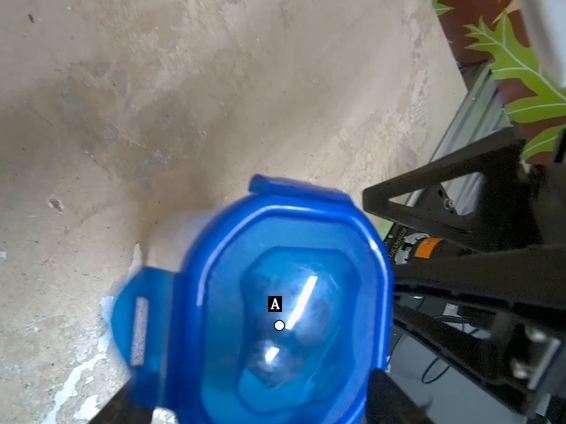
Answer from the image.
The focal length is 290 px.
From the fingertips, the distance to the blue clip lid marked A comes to one inch.
